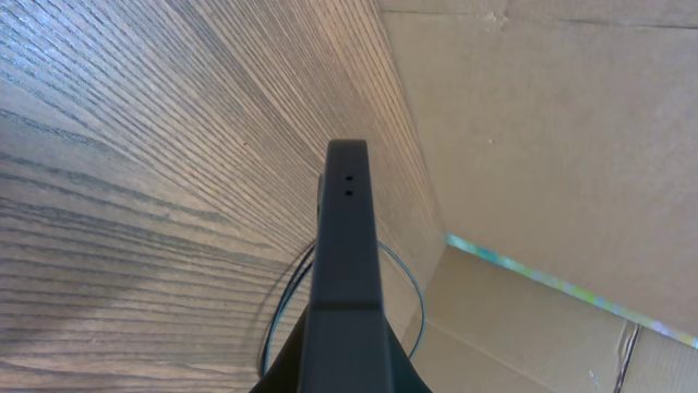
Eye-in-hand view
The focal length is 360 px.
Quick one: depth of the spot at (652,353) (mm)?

approx. 722 millimeters

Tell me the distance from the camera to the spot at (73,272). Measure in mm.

approx. 199 millimeters

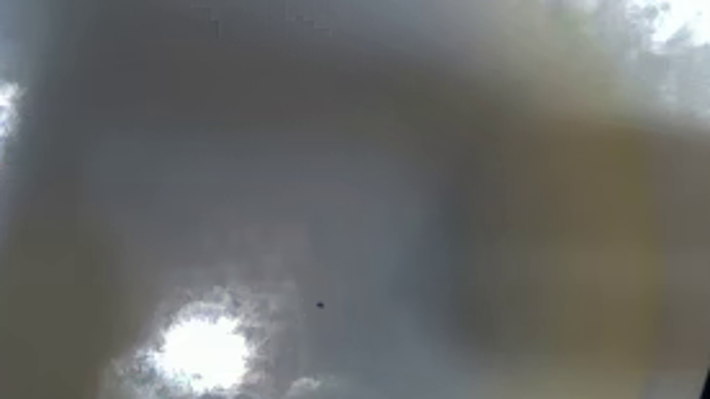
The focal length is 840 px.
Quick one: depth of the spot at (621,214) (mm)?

approx. 75 millimeters

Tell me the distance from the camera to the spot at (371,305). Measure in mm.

approx. 78 millimeters

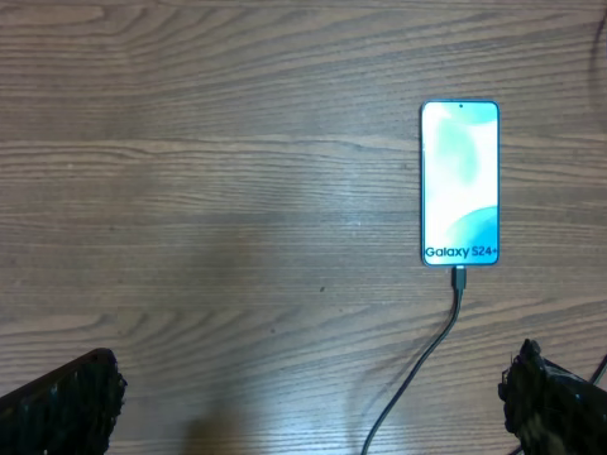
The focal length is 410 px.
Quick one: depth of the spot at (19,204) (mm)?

approx. 386 millimeters

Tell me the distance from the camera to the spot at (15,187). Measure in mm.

approx. 385 millimeters

